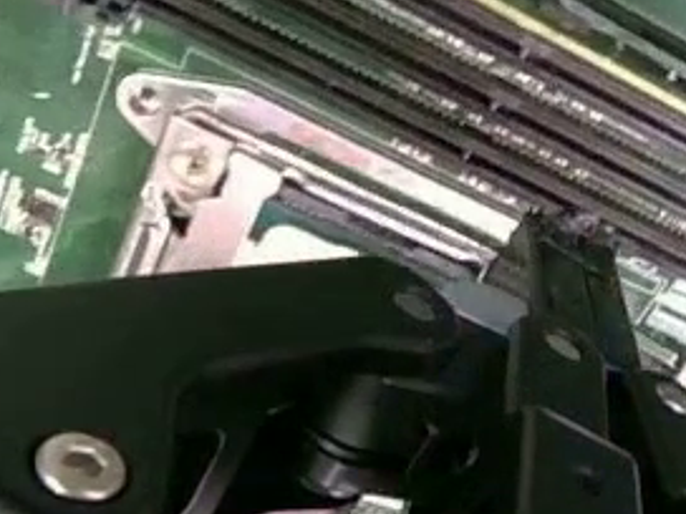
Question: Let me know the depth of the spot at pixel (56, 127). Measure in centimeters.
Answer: 18.8

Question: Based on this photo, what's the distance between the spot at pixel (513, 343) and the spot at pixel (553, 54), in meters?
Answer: 0.069

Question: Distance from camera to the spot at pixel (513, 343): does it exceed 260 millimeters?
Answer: No.

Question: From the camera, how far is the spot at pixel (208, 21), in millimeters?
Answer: 169

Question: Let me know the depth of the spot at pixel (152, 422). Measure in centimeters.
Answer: 8.1

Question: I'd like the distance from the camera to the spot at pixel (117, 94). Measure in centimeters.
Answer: 18.2

